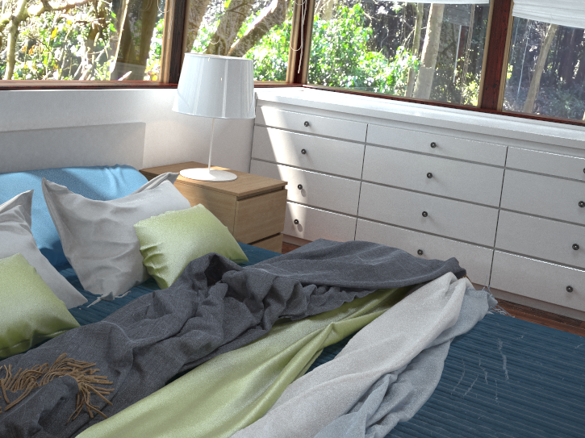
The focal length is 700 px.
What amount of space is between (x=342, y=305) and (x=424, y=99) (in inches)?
95.5

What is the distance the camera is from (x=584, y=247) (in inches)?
135

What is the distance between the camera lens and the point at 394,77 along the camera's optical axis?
451cm

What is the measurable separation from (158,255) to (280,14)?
2.52 m

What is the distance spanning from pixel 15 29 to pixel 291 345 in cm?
181

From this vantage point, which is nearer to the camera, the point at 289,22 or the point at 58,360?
the point at 58,360

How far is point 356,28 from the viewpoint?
4.59 meters

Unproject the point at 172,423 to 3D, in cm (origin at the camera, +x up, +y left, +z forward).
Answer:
(-42, 25, 156)

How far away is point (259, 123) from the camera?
4253mm

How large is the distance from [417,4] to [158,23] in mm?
1730

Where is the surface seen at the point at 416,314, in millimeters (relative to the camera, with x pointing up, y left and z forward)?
(-313, -417, 2425)

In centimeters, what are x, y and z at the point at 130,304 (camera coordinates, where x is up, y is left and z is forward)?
(-25, 48, 216)

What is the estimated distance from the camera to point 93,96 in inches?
123

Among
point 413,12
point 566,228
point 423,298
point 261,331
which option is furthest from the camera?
point 413,12

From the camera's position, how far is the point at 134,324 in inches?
77.3

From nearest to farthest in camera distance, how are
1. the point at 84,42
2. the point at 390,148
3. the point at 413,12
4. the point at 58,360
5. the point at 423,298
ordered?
the point at 58,360 < the point at 423,298 < the point at 84,42 < the point at 390,148 < the point at 413,12

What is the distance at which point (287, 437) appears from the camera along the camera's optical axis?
1.64m

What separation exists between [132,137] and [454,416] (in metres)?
2.07

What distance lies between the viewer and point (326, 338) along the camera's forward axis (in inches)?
83.9

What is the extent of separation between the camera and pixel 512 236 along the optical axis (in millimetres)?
3600

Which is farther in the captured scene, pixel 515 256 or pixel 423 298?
pixel 515 256

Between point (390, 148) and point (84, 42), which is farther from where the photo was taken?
point (390, 148)

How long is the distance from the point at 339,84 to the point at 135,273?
262 cm
